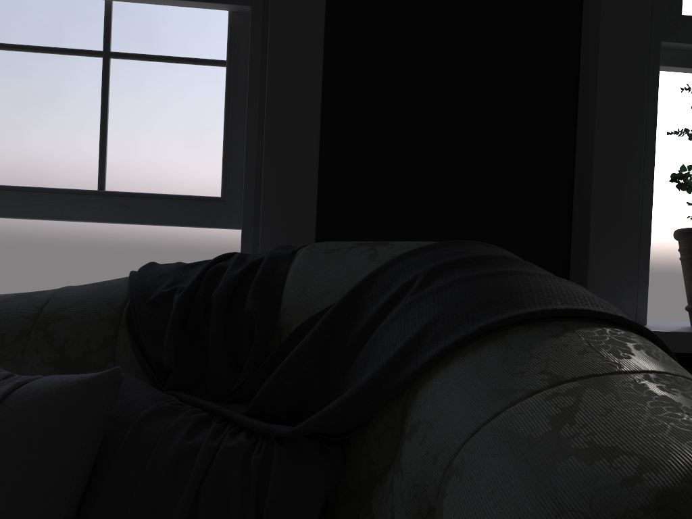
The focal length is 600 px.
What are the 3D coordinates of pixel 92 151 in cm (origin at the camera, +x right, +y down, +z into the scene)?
(-83, -39, 198)

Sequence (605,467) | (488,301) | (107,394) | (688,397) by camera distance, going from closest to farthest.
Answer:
1. (605,467)
2. (688,397)
3. (488,301)
4. (107,394)

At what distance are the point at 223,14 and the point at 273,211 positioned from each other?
2.29 feet

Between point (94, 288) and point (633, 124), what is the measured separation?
1784 millimetres

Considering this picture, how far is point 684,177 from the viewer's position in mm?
1917

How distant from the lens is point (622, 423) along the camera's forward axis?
0.54 m

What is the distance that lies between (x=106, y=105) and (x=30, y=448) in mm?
1322

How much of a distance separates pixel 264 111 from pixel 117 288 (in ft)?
2.68

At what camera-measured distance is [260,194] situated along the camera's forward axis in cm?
197

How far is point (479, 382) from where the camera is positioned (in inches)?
29.0

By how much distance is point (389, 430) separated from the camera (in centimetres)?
91

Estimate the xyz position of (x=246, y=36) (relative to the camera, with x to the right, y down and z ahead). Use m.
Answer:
(-0.33, -0.78, 1.99)

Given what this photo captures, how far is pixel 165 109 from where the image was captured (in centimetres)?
199

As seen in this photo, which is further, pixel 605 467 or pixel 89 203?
pixel 89 203

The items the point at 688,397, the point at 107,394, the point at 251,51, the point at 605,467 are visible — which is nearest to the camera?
the point at 605,467

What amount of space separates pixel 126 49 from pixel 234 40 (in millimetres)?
357

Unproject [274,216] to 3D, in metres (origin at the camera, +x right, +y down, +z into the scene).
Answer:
(-0.23, -0.18, 1.93)

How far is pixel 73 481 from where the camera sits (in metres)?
1.02

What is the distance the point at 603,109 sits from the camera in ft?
6.67

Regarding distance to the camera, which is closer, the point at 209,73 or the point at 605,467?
the point at 605,467

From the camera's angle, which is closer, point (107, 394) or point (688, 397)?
point (688, 397)

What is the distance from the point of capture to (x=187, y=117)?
78.9 inches

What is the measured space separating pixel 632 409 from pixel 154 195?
5.63 feet
